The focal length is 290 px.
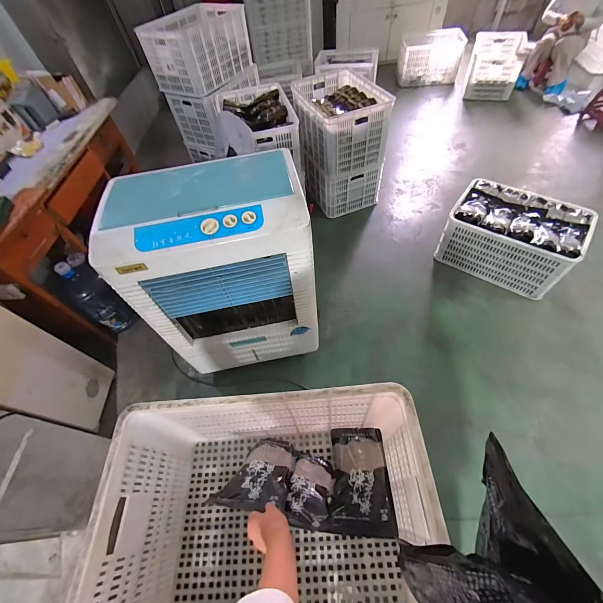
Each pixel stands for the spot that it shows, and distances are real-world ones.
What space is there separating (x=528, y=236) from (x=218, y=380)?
1.725 metres

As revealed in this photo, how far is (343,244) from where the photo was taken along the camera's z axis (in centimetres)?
201.0

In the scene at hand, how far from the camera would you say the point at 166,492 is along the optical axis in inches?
29.04

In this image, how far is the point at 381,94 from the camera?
5.660 ft

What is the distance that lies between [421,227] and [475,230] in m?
0.499

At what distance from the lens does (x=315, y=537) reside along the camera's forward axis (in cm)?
75.4

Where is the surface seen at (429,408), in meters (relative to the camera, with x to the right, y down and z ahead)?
(0.579, 0.487, 1.330)

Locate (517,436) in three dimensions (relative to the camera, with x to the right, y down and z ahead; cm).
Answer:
(90.1, 56.3, 122.2)

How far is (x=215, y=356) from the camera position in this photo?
1340 mm

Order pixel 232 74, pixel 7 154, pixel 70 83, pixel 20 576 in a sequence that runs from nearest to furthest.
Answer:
1. pixel 20 576
2. pixel 7 154
3. pixel 70 83
4. pixel 232 74

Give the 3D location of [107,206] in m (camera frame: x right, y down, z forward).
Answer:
(-0.567, -0.279, 0.858)

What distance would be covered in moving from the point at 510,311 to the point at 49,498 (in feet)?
7.394

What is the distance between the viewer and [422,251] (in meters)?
1.914

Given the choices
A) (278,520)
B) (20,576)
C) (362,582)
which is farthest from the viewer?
(20,576)

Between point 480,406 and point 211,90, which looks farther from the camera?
point 211,90

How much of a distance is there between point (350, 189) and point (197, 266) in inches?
57.32

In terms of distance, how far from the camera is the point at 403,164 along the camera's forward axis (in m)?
2.587

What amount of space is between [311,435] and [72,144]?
1829 millimetres

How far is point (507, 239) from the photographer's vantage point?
1460mm

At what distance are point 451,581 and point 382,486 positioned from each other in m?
0.494

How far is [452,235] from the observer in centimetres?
165.5

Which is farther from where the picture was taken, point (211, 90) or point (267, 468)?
point (211, 90)

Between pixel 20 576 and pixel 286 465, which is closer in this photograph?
pixel 286 465
